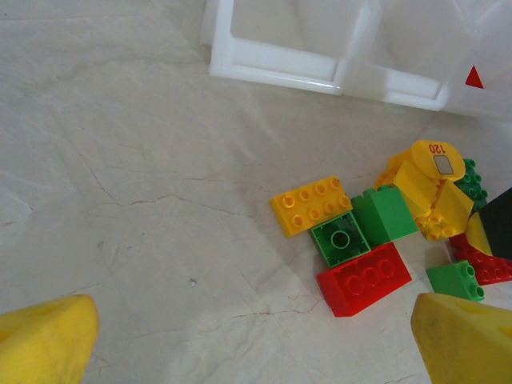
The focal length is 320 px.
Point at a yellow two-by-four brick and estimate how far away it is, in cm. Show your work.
Location: (308, 206)
Edges: (303, 186), (320, 223)
Size in pixels = sqrt((320 - 303)^2 + (223 - 186)^2) = 41 px
Actual size: about 3.1 cm
Distance from the camera = focal length * actual size / size in pixels = 320 * 3.1 / 41 = 24.2 cm
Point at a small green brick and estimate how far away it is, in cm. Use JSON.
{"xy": [454, 279], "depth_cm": 24.7}
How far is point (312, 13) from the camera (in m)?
0.314
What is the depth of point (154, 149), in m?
0.224
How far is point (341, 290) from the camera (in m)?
0.207
